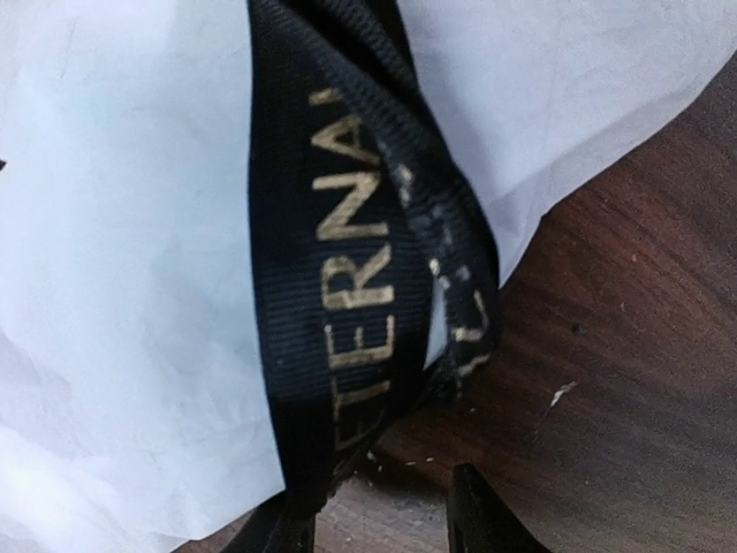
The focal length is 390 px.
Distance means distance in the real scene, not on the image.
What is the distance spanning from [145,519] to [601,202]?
6.36 inches

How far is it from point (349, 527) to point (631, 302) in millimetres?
109

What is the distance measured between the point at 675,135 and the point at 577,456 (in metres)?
0.09

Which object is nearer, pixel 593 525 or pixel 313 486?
pixel 313 486

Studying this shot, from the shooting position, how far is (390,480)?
0.343 feet

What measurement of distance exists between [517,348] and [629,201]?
0.161ft

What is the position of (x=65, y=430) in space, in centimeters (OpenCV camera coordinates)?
(-9.5, 4.8, 8.7)

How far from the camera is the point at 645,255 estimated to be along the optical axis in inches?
3.38

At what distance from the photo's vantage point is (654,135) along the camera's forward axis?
0.267 feet

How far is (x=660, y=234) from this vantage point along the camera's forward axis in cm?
8.4

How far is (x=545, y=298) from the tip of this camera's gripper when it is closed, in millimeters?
64

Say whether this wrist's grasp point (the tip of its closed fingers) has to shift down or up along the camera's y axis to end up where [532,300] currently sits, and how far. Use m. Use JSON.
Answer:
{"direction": "up", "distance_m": 0.048}

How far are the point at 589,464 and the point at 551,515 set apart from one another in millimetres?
21

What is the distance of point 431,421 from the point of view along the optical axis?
0.10 meters

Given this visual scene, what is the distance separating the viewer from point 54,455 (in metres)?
0.09

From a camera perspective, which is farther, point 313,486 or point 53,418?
point 53,418

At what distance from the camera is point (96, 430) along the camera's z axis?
86 mm

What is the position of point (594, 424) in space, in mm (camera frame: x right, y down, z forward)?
(62, 42, 92)

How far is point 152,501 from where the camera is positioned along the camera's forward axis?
0.290ft

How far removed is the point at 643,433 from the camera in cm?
8.8

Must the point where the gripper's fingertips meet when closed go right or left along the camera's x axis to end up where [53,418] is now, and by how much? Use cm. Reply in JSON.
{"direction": "left", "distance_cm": 10.0}

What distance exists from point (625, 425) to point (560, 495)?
2.9 cm

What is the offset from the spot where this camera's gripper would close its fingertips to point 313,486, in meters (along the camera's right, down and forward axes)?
(-0.012, -0.016, -0.030)

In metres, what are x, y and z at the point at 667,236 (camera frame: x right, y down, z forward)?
(0.078, -0.010, 0.084)
